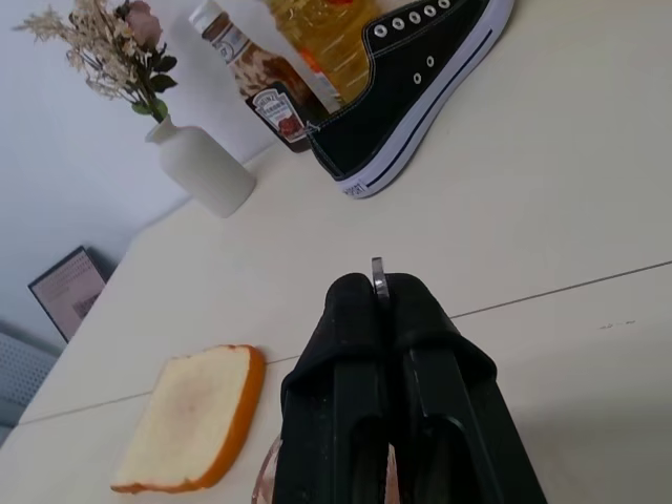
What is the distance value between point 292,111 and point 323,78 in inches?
2.09

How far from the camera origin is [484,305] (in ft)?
0.69

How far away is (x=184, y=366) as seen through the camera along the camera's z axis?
0.35m

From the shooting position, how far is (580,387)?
0.16 meters

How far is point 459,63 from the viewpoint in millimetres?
356

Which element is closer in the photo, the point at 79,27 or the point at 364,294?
the point at 364,294

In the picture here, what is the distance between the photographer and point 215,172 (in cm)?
52.3

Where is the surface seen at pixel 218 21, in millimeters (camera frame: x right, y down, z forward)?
(-116, -240, 418)

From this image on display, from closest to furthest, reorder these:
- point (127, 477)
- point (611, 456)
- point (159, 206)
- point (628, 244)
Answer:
point (611, 456), point (628, 244), point (127, 477), point (159, 206)

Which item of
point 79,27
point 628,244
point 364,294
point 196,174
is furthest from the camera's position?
point 196,174

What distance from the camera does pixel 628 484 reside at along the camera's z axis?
0.13 metres

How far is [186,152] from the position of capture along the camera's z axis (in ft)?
1.64

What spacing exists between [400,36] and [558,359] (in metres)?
0.28

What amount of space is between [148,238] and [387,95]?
0.59 m

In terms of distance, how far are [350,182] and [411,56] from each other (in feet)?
0.38

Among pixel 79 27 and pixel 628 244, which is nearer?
pixel 628 244

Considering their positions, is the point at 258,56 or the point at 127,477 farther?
the point at 258,56

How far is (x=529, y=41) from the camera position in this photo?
33.7 centimetres

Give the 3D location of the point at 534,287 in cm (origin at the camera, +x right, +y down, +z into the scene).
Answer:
(9.8, 1.6, 19.9)

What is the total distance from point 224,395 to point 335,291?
0.23 metres

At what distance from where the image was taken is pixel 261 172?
0.58m

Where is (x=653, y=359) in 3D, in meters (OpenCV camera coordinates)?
(0.118, 0.038, 0.150)

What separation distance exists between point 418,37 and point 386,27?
0.090ft
